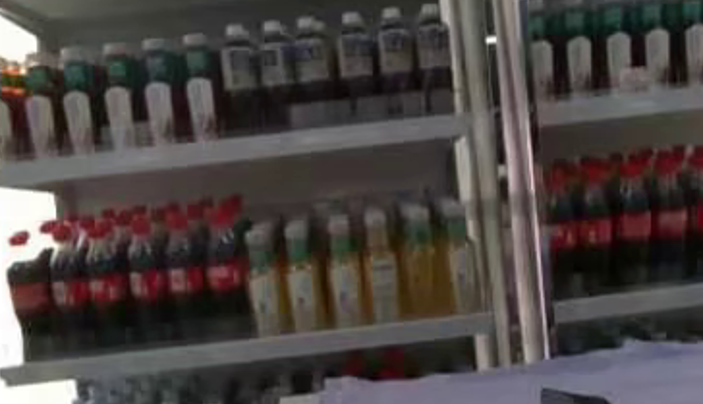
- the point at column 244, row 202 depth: 148.7 cm.
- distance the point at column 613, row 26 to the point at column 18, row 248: 117.3 cm.
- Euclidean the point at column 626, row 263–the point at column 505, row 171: 33.1 cm.
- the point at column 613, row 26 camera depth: 118.5 cm.
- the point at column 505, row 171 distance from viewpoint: 104.4 cm.
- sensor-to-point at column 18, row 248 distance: 118.7 cm.
